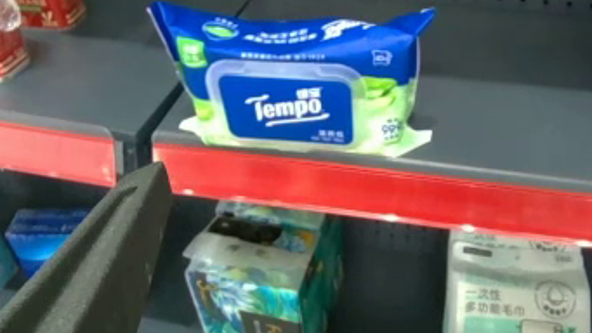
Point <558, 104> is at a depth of 18.8 in.
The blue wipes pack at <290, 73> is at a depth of 15.4 in.
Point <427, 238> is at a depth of 33.6 in.
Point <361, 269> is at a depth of 33.6 in.
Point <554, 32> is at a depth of 22.7 in.
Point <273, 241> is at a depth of 25.2 in.
